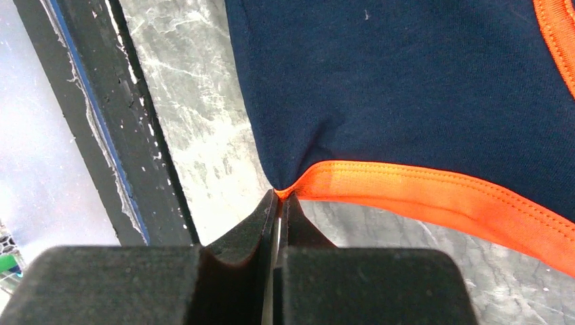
Of the surface at (68, 209) and the surface at (544, 271), the one farther from the camera is the surface at (68, 209).
In camera coordinates, the surface at (163, 295) has a depth of 3.0 cm.
The surface at (129, 131) is at a depth of 23.6 cm.
